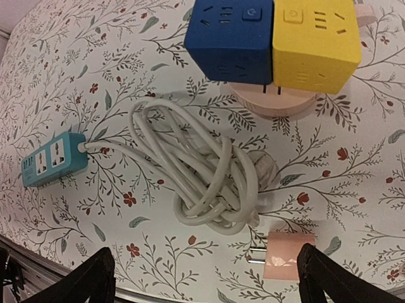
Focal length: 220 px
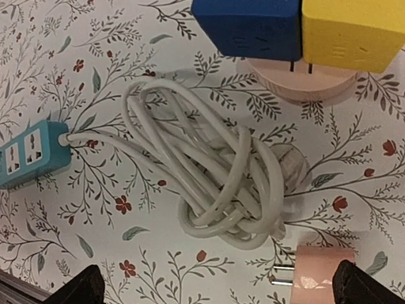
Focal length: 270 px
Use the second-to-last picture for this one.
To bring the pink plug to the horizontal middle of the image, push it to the left.
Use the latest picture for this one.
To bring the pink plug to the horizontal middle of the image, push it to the left.
